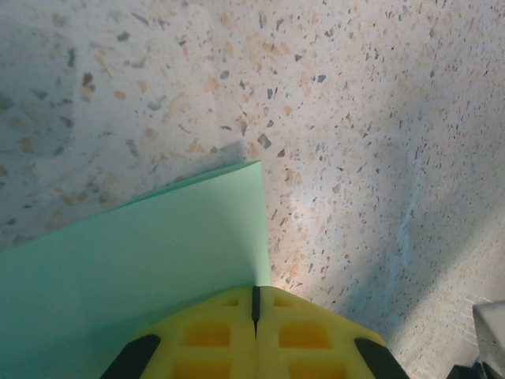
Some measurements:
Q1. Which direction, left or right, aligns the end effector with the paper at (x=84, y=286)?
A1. left

